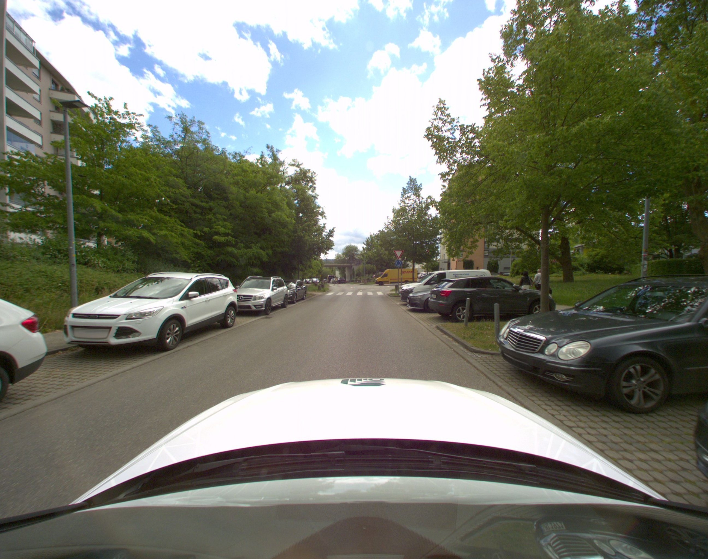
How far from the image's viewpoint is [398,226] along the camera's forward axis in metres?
21.7

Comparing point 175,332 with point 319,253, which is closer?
point 175,332

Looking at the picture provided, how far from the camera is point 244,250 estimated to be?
1752 cm

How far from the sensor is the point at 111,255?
35.2 ft

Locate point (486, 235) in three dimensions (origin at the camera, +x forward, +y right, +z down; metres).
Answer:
(28.17, 13.55, -4.47)

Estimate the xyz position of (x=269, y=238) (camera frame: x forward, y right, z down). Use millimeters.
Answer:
(20598, -6948, -3043)

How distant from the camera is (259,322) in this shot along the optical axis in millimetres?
9763

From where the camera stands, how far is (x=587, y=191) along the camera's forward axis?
5.87m

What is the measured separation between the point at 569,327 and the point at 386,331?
473 cm

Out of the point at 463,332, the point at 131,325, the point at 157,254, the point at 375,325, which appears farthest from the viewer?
the point at 157,254

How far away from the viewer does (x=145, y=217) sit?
41.3ft

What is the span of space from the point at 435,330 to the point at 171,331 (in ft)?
21.5

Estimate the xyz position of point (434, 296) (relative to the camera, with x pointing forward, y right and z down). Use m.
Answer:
(9.37, 2.66, 0.64)

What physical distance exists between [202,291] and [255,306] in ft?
11.8

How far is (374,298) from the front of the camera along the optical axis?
19694mm

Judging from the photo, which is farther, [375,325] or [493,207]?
[375,325]

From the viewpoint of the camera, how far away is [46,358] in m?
3.62

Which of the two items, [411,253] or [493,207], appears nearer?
[493,207]

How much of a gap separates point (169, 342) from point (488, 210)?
837cm

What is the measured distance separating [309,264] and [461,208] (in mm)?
17721

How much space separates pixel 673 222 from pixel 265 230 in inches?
1730

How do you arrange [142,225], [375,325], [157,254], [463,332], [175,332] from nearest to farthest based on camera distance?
[175,332] < [463,332] < [375,325] < [142,225] < [157,254]

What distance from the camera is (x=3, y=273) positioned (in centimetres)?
707
